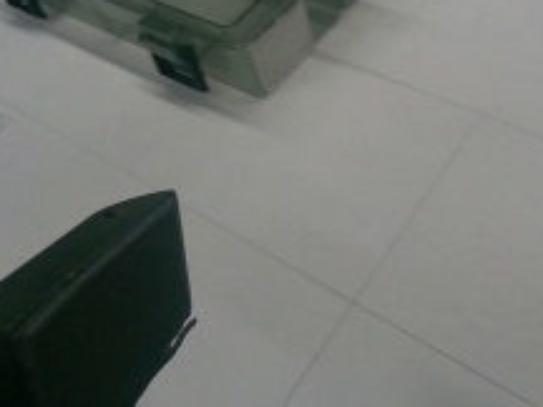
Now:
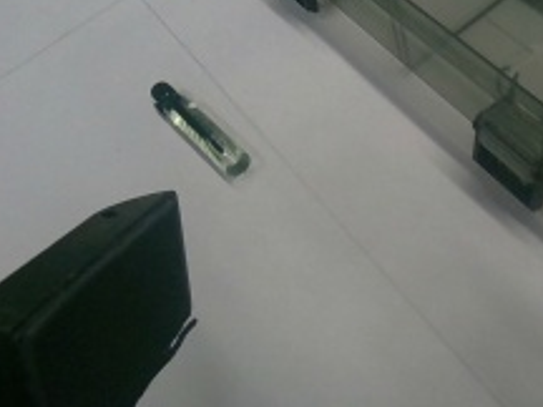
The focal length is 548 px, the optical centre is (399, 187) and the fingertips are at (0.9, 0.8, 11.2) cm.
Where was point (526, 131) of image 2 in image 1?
[162, 26]
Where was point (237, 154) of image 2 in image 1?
out of view
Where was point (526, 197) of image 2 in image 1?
[194, 83]
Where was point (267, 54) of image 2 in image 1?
[9, 54]
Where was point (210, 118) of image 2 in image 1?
out of view
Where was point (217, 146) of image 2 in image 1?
out of view
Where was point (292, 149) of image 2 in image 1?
[31, 105]
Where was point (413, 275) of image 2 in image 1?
[125, 154]
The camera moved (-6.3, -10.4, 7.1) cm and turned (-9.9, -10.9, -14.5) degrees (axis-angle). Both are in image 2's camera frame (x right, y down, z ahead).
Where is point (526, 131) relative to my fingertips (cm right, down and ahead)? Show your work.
In image 1: (162, 26)
Lens distortion: small
With the camera's turn undone = (162, 26) rotated by (9.9, 10.9, 14.5) degrees = (323, -114)
Shift in y = -114 − 131 = -245 px
Pixels from centre = -114 − 187 = -301 px
Depth = (focal length × move down − pixels from centre × move ahead) / shift = (548 × (-10.4) − (-301) × 7.1) / (-245) = (-5699.2 − (-2137.1)) / (-245) = -3562.1 / (-245) = 14.5 cm
Right of the camera = (x − centre x) × depth / focal length = (526 − 399) × 14.5 / 548 = 3.4 cm
Down from the camera = (y − centre y) × depth / focal length = (131 − 187) × 14.5 / 548 = -1.5 cm
Offset = (right, down, depth) − fingertips = (3.4, -1.5, 14.5) − (0.9, 0.8, 11.2) = (2.5, -2.3, 3.3) cm
If I closed now, would that point be between the fingertips? no
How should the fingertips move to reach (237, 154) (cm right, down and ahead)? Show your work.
In image 1: out of view, so can't triangulate
Estimated depth ≈ 18.6 cm
Right of the camera = (x − centre x) × depth / focal length = (237 − 399) × 18.6 / 548 = -5.5 cm
Down from the camera = (y − centre y) × depth / focal length = (154 − 187) × 18.6 / 548 = -1.1 cm
Offset = (right, down, depth) − fingertips = (-5.5, -1.1, 18.6) − (0.9, 0.8, 11.2) = (-6.4, -1.9, 7.4) cm
If I closed now, would that point be between the fingertips? no
